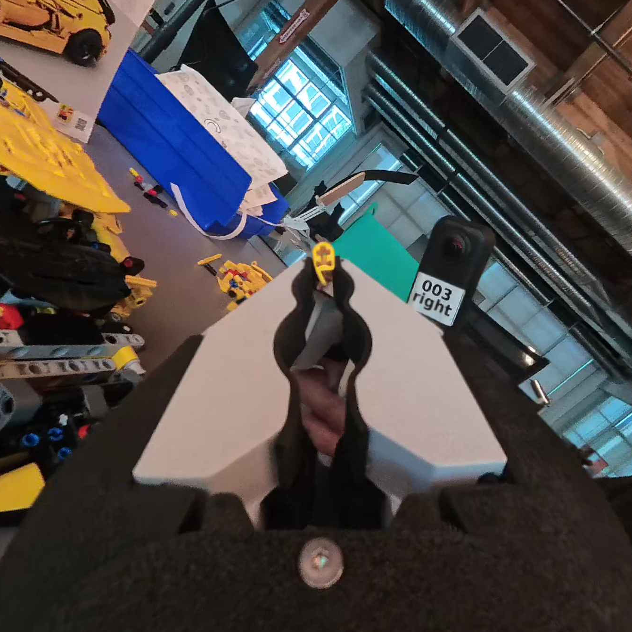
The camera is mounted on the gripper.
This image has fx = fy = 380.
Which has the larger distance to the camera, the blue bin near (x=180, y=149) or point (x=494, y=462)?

blue bin near (x=180, y=149)

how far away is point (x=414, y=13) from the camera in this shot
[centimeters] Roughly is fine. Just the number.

327

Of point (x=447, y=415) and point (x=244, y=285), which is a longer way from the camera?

point (x=244, y=285)

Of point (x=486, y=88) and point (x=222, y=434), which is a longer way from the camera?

point (x=486, y=88)

